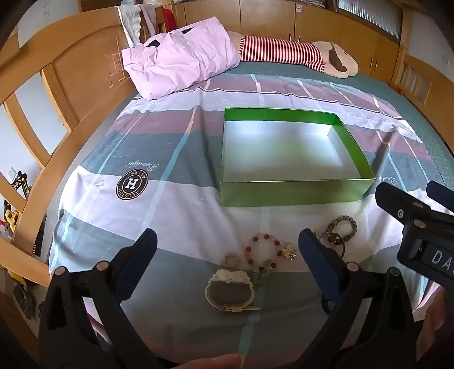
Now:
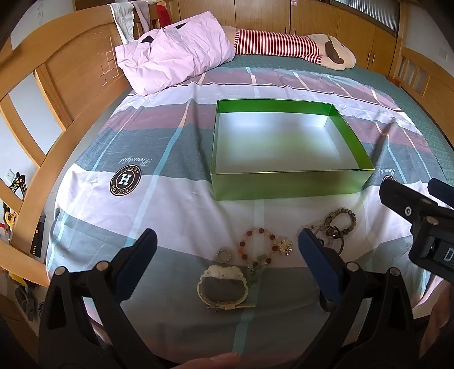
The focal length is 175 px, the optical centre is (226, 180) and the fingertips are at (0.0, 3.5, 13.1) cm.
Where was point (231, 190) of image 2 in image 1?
[238, 197]
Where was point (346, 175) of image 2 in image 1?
[348, 184]
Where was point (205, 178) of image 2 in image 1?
[212, 185]
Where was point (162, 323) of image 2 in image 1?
[170, 325]
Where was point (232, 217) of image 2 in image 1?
[239, 223]
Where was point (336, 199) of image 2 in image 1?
[338, 207]
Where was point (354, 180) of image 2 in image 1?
[355, 188]
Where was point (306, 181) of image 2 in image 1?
[311, 190]
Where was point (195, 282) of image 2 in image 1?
[203, 286]
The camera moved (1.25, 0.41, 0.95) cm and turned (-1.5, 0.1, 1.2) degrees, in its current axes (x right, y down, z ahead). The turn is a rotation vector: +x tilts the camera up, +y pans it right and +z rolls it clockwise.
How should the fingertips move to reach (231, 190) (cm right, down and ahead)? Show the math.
In image 1: (238, 197)
Lens distortion: small
With the camera's turn undone = (238, 197) rotated by (1.5, -0.1, -1.2) degrees = (238, 192)
Disparity in x = 238 - 231 = 7 px, too small to triangulate
Depth ≈ 25.9 cm
Right of the camera = (x - centre x) * depth / focal length = (231 - 226) * 25.9 / 175 = 0.7 cm
Down from the camera = (y - centre y) * depth / focal length = (190 - 180) * 25.9 / 175 = 1.5 cm
Offset = (right, down, depth) - fingertips = (0.7, 1.5, 25.9) - (0.0, 3.5, 13.1) = (0.7, -2.0, 12.8) cm
Would the fingertips close on that exact spot? no
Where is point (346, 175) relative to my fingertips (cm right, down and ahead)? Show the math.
In image 1: (348, 184)
Lens distortion: too large to triangulate
Depth ≈ 22.6 cm
Right of the camera ≈ 18.6 cm
Down from the camera ≈ -0.8 cm
Offset = (right, down, depth) - fingertips = (18.6, -0.8, 22.6) - (0.0, 3.5, 13.1) = (18.6, -4.3, 9.5) cm
Would the fingertips close on that exact spot? no
